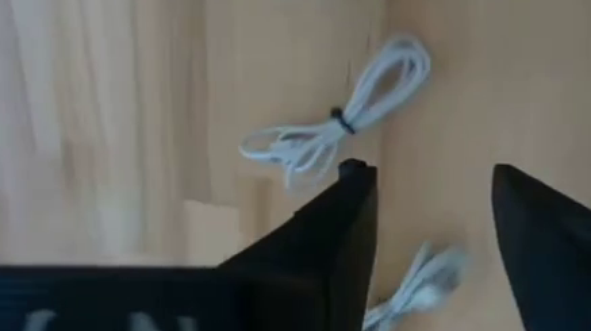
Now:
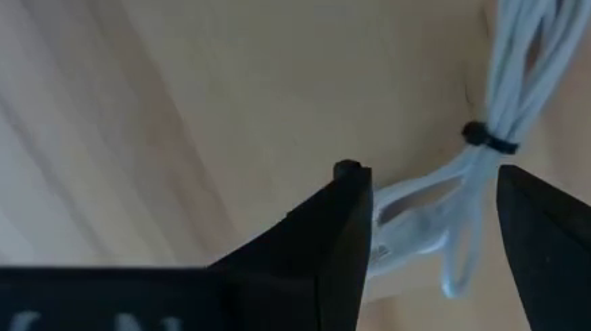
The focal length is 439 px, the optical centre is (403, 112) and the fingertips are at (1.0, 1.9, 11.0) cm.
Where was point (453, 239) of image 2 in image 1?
[299, 162]
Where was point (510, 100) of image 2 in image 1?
[358, 104]
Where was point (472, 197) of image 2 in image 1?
[321, 148]
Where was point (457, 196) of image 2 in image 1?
[315, 144]
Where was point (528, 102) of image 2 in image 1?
[368, 111]
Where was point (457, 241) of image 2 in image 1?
[301, 163]
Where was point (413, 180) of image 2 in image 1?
[299, 126]
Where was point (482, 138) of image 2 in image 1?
[338, 117]
